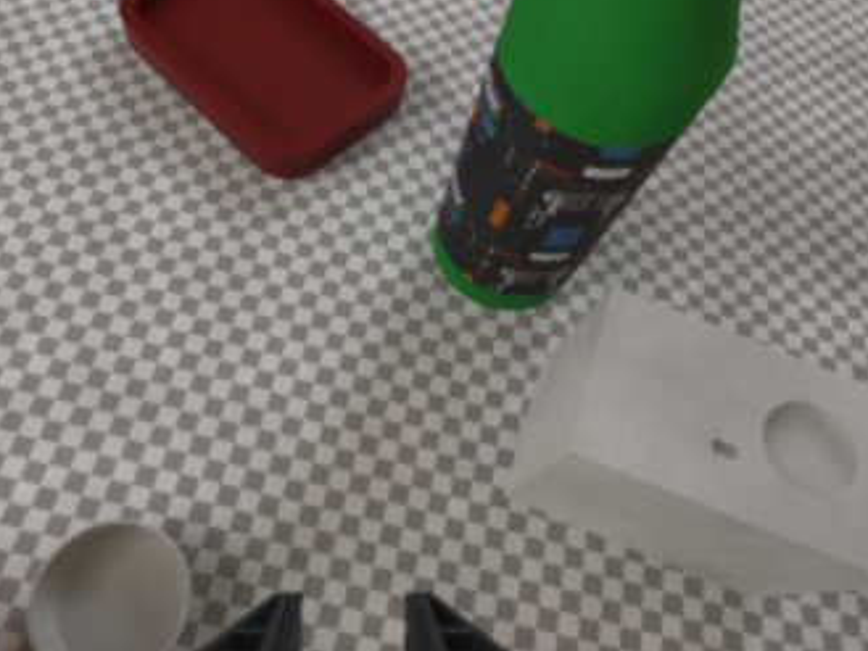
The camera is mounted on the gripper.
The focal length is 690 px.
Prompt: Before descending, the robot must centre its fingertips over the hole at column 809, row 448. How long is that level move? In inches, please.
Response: 6 inches

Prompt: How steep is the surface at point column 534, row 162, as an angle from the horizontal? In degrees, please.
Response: 90°

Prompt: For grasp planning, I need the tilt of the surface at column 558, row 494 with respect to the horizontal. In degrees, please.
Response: 90°

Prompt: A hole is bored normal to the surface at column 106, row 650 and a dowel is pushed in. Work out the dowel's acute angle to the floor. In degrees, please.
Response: 90°

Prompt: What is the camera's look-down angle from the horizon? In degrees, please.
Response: 64°

